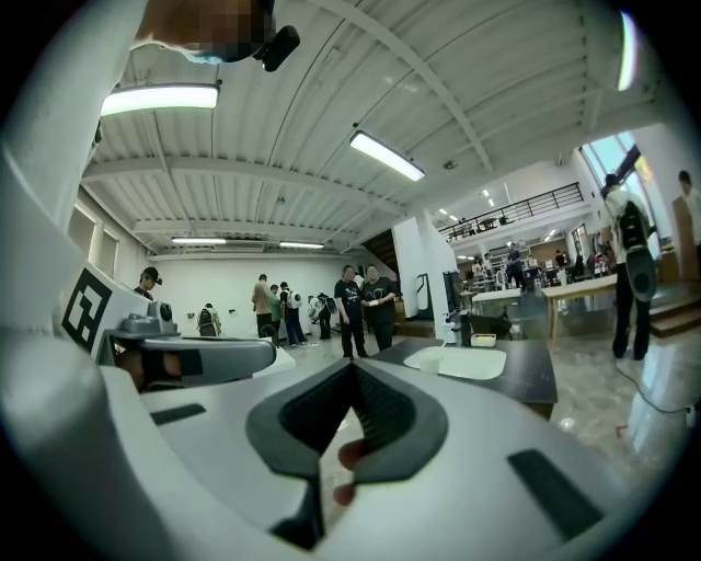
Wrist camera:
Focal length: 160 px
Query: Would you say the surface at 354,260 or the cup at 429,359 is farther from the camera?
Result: the surface at 354,260
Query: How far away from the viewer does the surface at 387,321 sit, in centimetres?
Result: approx. 218.8cm
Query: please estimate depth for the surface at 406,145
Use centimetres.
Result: approx. 162.2cm
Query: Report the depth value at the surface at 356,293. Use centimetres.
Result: approx. 234.5cm
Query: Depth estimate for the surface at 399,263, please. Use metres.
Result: approx. 3.500m
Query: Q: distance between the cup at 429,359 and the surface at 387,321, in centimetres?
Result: approx. 172.6cm
